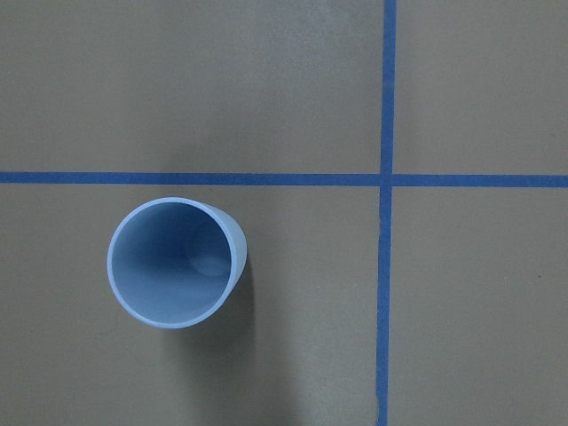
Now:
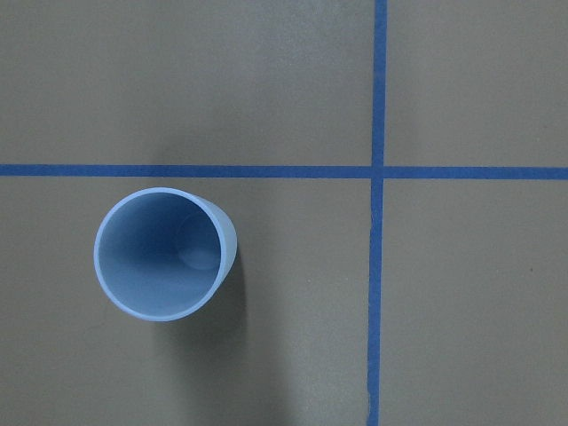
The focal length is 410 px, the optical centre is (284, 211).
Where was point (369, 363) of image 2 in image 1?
[378, 369]
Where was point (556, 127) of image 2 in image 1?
[563, 135]
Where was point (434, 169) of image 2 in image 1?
[442, 177]
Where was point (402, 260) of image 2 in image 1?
[410, 267]
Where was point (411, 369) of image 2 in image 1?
[419, 375]
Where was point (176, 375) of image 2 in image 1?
[186, 381]
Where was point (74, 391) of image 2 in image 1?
[86, 396]
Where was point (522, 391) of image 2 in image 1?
[529, 398]
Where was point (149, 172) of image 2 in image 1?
[160, 180]
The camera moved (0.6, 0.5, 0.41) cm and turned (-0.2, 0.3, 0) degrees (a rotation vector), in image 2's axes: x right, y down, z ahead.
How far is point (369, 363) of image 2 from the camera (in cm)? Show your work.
Match in image 1: (378, 369)
Lens distortion: small
Without the rotation = (378, 369) rotated by (0.2, -0.3, 0) degrees = (376, 367)
Disparity in x = 376 - 369 = 7 px, too small to triangulate
Estimated depth ≈ 34.5 cm
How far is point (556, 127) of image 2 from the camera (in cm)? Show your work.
Match in image 1: (563, 135)
Lens distortion: small
Without the rotation = (563, 135) rotated by (0.2, -0.3, 0) degrees = (560, 134)
Disparity in y = 134 - 127 = 7 px, too small to triangulate
Estimated depth ≈ 33.0 cm
